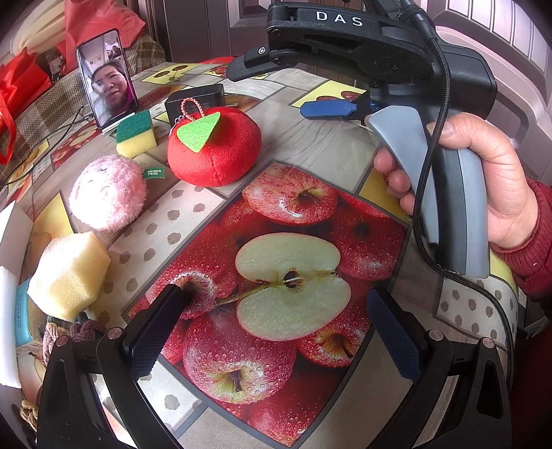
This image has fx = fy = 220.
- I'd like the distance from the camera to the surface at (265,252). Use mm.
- 126 millimetres
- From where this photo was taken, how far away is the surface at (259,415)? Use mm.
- 75 millimetres
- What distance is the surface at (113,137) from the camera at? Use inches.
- 8.9 inches
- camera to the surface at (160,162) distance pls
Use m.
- 0.181 metres
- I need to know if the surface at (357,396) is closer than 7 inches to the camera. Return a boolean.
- true
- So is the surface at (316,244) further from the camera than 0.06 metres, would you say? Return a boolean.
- true
